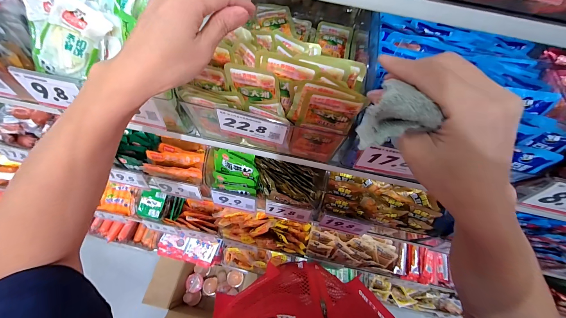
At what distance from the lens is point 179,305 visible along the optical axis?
1.114m

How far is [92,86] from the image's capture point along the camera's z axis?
20.7 cm

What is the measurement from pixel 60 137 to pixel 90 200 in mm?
74

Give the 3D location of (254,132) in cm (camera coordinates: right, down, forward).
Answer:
(-4.1, -3.9, 34.4)

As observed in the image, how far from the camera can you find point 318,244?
0.614 metres

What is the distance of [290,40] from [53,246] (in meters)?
0.372

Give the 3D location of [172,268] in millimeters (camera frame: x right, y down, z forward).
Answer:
(-511, 509, 1102)

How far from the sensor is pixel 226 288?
4.026 feet

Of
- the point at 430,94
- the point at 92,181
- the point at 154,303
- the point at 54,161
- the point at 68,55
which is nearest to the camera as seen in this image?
the point at 430,94

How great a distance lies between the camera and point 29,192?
0.200 m

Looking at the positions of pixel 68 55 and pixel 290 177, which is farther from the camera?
pixel 290 177

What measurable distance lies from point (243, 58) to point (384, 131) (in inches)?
9.78

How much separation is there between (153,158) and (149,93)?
30.1cm

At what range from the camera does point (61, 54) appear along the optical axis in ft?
1.101

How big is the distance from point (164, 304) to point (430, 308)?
1041mm

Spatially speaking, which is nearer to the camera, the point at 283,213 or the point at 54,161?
the point at 54,161

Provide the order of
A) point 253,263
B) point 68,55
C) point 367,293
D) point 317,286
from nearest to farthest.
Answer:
point 68,55 → point 317,286 → point 367,293 → point 253,263

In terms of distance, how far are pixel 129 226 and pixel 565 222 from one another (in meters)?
1.152

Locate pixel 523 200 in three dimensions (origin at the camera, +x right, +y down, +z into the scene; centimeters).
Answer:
(33.9, 5.9, 33.6)

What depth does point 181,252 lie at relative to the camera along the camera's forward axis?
2.703 ft

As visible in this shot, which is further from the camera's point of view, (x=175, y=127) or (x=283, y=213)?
(x=283, y=213)

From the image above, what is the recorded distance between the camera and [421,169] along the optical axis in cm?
18.7

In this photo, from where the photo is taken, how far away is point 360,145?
171 millimetres
